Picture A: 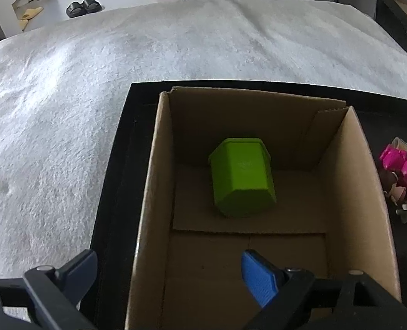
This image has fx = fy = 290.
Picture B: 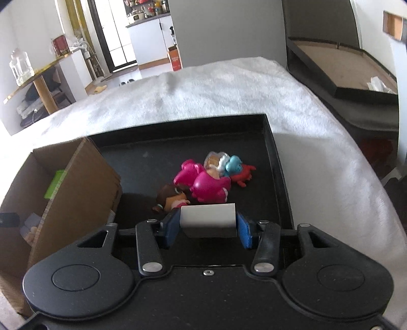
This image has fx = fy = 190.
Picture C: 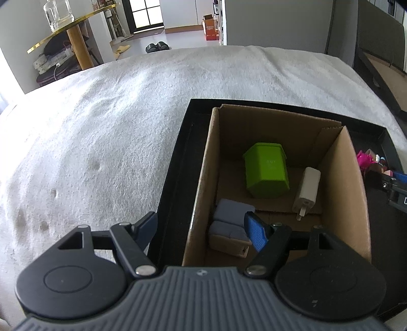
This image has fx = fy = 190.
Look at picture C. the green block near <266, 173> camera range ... 184 mm
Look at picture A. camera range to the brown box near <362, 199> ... 173 mm
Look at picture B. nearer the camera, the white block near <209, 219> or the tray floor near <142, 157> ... The white block
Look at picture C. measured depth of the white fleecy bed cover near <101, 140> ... 311 mm
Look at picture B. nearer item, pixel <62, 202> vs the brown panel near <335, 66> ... Pixel <62, 202>
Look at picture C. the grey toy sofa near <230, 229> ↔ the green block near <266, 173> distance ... 67 mm
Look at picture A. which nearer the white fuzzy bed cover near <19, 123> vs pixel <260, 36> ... The white fuzzy bed cover near <19, 123>
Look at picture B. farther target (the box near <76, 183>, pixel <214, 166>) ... Pixel <214, 166>
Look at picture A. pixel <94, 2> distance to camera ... 1631 mm
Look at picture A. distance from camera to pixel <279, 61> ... 413 mm
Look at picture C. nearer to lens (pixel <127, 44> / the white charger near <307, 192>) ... The white charger near <307, 192>
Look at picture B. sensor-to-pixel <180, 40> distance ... 1193 mm
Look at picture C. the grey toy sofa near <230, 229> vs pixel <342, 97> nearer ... The grey toy sofa near <230, 229>
